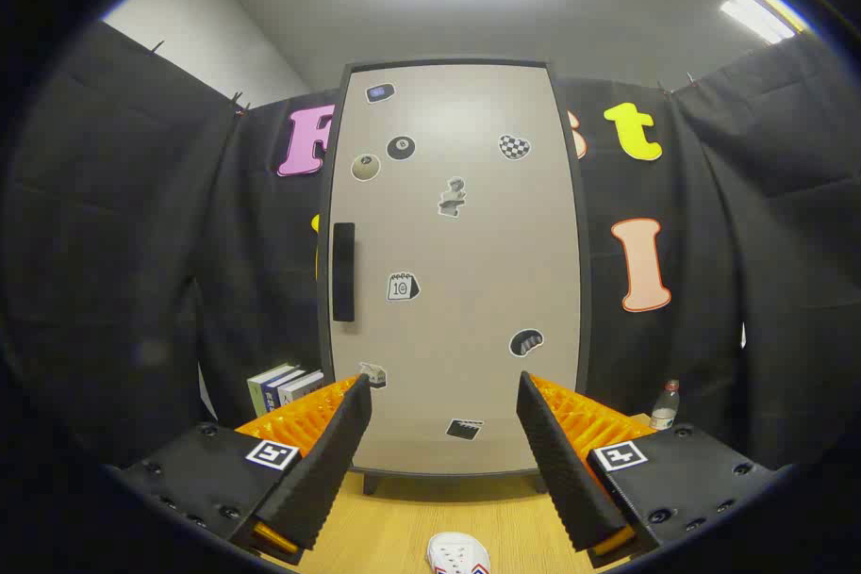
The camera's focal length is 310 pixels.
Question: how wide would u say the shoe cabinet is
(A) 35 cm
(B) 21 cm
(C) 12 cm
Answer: A

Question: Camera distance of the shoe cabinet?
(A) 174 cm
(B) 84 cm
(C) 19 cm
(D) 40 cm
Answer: D

